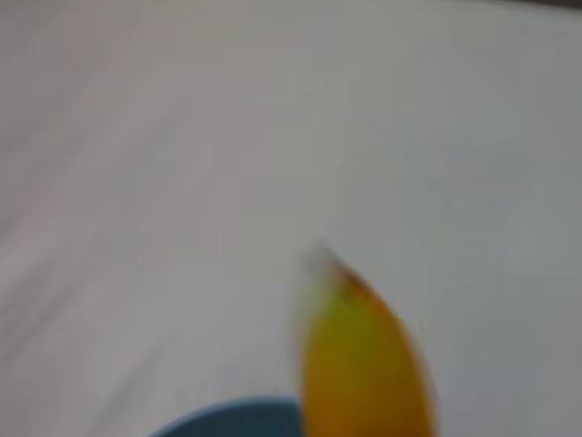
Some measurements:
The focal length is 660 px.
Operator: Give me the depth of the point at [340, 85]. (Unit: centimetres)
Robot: 47.5 cm.
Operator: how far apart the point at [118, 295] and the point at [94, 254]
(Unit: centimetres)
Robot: 3.8 cm.
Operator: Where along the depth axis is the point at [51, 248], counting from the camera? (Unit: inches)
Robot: 17.2 in.
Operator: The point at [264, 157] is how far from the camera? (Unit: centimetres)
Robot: 44.9 cm.
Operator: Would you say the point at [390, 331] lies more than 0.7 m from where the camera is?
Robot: No.
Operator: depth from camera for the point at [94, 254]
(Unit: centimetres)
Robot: 42.7 cm.
